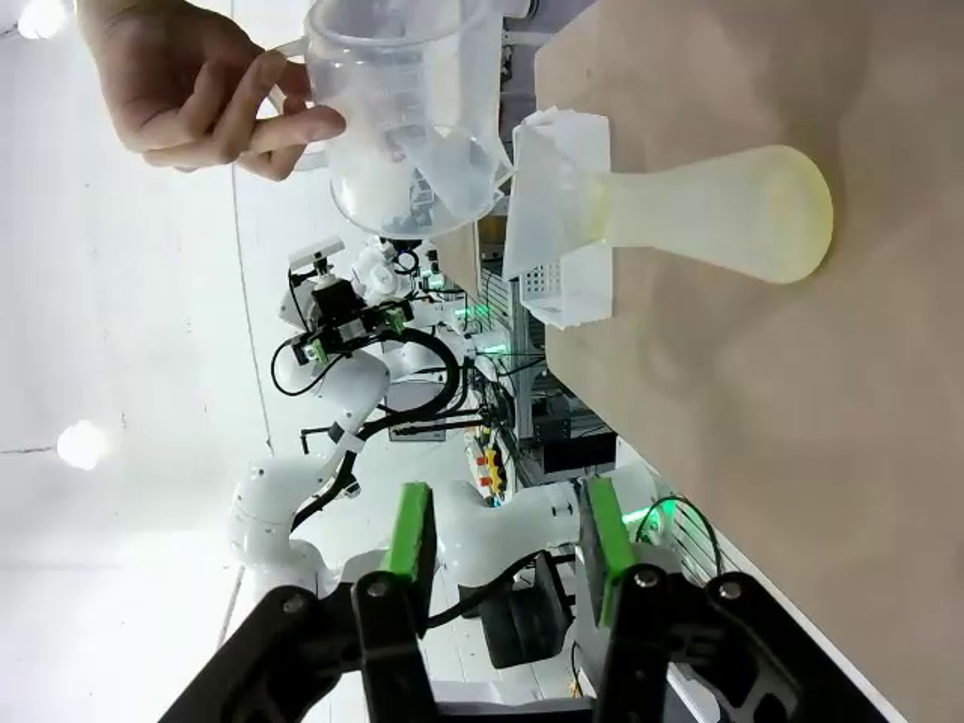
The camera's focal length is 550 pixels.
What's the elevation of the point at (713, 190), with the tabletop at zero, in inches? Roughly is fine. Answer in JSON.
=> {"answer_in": 4}
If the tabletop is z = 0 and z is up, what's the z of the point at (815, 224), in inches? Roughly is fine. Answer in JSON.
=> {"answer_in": 1}
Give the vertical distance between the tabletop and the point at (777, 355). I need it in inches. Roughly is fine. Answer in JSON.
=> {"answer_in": 0}
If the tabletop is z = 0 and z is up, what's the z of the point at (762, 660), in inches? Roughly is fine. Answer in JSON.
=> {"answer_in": 10}
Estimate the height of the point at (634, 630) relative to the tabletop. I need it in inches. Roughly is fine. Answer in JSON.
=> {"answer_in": 11}
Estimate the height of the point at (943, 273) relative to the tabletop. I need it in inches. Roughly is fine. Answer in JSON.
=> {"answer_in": 0}
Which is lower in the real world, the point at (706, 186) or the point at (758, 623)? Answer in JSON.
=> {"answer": "point at (706, 186)"}
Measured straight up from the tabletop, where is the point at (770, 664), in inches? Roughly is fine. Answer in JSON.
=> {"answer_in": 10}
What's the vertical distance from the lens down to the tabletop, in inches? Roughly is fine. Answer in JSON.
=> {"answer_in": 12}
